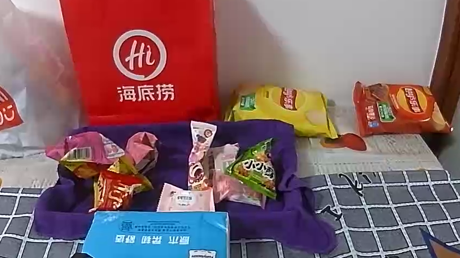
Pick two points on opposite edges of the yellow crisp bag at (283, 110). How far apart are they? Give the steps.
Real span ~ 17.2 cm
Edges: (232, 103), (330, 117)
Span in the image = sqrt((330 - 232)**2 + (117 - 103)**2) = 99 px
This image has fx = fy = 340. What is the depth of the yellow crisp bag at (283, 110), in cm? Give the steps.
Distance = focal length * real span / span in the image = 340 * 17.2 / 99 = 59.1 cm
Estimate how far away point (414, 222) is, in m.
0.40
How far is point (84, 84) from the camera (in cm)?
50.3
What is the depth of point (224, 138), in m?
0.54
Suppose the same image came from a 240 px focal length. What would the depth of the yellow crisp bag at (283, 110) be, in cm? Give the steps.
Distance = focal length * real span / span in the image = 240 * 17.2 / 99 = 41.7 cm
